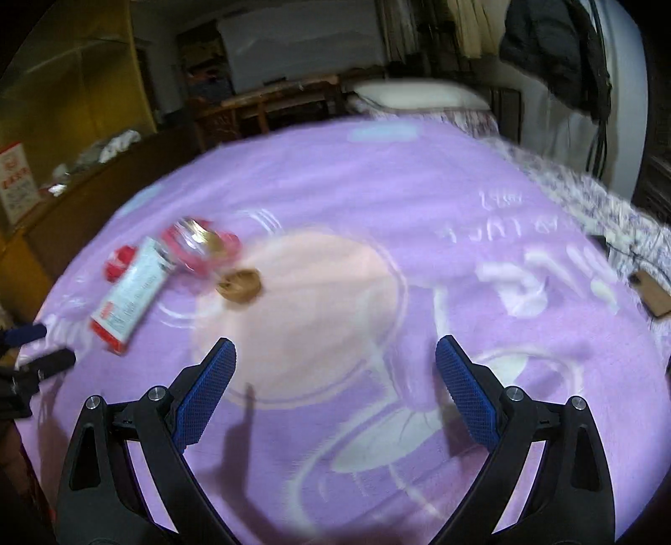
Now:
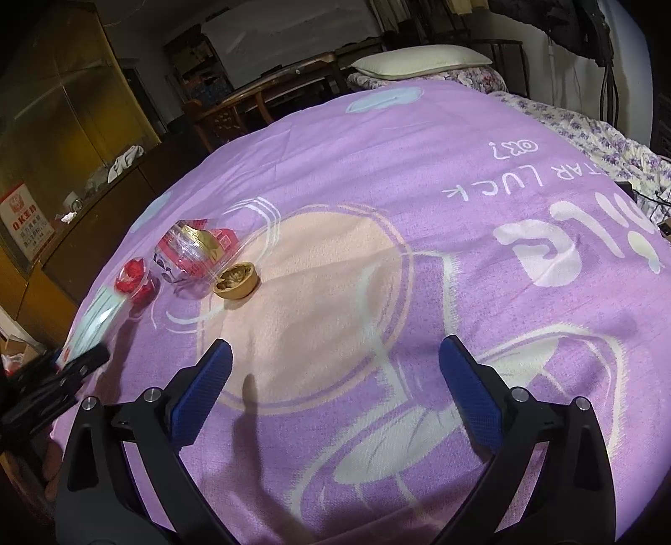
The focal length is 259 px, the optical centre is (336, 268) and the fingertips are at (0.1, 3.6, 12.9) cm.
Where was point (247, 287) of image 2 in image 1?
[250, 292]
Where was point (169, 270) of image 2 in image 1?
[170, 263]
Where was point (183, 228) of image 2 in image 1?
[192, 225]
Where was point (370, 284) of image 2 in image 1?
[368, 302]
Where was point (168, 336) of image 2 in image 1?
[162, 329]
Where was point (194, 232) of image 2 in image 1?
[202, 230]
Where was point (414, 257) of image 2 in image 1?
[409, 287]
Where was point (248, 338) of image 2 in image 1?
[249, 339]
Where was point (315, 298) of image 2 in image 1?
[317, 309]
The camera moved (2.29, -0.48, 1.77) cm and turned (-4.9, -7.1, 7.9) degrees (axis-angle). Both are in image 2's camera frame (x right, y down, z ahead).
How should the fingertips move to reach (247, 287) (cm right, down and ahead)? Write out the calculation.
Match in image 1: (250, 292)
Lens distortion: small
Corrected for the turn = (250, 292) rotated by (4.9, 7.1, -7.9) degrees = (287, 278)
Disparity in x = 287 - 247 = 40 px
Pixels from centre = 287 - 336 = -49 px
Depth = (focal length * move right - pixels from centre * move ahead) / disparity = (259 * 2.29 - (-49) * 1.77) / 40 = (593.11 - (-86.73)) / 40 = 679.84 / 40 = 17.0 cm
Right of the camera ≈ -6.2 cm
Down from the camera ≈ 1.4 cm
Offset = (right, down, depth) - fingertips = (-6.2, 1.4, 17.0) - (0.1, 3.6, 12.9) = (-6.3, -2.2, 4.1) cm
Between the fingers? no
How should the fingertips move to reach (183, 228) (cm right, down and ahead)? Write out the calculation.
Match in image 1: (192, 225)
Lens distortion: too large to triangulate
Estimated depth ≈ 18.3 cm
Right of the camera ≈ -12.5 cm
Down from the camera ≈ -3.3 cm
Offset = (right, down, depth) - fingertips = (-12.5, -3.3, 18.3) - (0.1, 3.6, 12.9) = (-12.6, -6.9, 5.4) cm
Between the fingers? no
